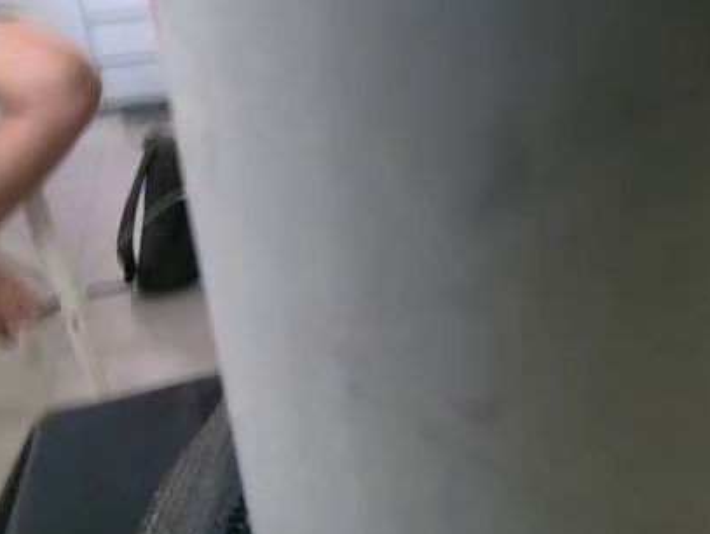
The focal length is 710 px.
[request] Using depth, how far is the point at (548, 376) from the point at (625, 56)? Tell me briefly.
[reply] From the point at (548, 376) to the point at (625, 56) it is 2.2cm.
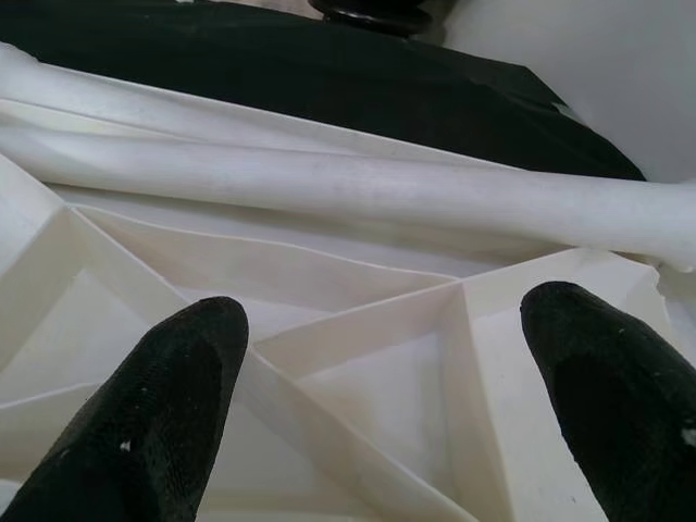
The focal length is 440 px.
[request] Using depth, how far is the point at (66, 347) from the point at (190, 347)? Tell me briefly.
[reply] From the point at (66, 347) to the point at (190, 347) it is 11.2cm.
